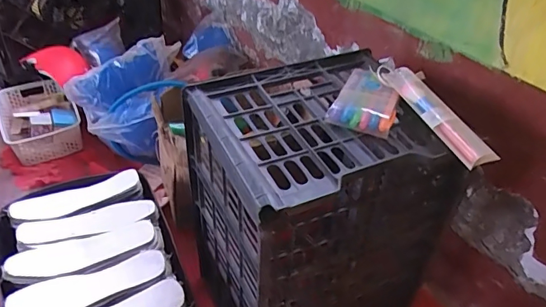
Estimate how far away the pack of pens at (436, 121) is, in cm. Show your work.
Edge pixels: (386, 67), (483, 163)
Actual size ≈ 18.0 cm
Size in the image = √((483 - 386)² + (163 - 67)²) = 136 px
Focal length ≈ 440 px
Depth = focal length × actual size / size in the image = 440 × 18.0 / 136 = 58.2 cm
